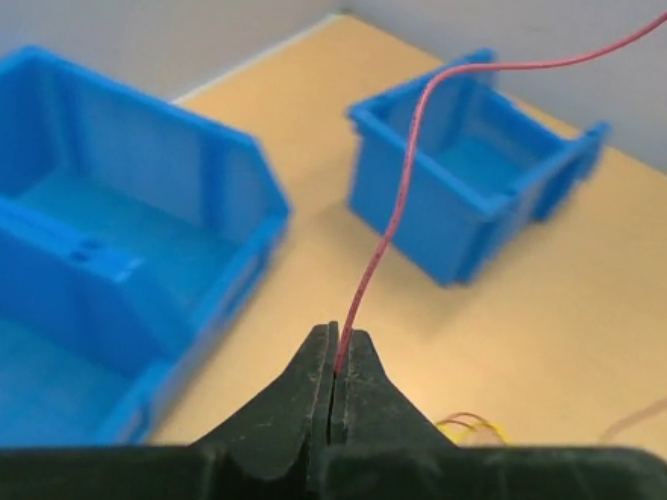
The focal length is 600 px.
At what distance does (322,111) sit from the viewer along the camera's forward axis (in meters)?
0.680

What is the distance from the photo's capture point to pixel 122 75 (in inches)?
22.64

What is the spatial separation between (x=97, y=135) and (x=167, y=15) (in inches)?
6.14

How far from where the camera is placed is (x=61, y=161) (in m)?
0.540

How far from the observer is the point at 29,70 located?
0.476 metres

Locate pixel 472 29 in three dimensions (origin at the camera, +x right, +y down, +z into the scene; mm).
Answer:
(182, -288, 777)

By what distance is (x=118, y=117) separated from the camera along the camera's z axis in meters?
0.481

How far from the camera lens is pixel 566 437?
1.449 feet

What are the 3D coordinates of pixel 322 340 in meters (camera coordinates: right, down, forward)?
(-0.002, 0.020, 0.132)

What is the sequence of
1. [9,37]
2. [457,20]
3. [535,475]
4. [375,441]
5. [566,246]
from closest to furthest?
1. [535,475]
2. [375,441]
3. [9,37]
4. [566,246]
5. [457,20]

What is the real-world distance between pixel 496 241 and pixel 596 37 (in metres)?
0.348

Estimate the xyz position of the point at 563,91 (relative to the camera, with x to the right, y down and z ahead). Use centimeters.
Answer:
(29.4, -20.2, 74.9)

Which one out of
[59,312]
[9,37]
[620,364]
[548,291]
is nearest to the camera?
[59,312]

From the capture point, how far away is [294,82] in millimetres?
709

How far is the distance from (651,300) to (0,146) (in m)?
0.585

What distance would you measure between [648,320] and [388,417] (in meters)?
0.536

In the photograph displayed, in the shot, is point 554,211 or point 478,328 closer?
point 478,328

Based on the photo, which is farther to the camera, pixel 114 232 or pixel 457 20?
pixel 457 20

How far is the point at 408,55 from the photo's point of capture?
2.611ft

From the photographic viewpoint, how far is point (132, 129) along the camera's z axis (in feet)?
1.586

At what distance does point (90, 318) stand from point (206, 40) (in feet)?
1.226

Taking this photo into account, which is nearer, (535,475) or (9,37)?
(535,475)

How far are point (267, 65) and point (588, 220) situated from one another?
41.3 centimetres
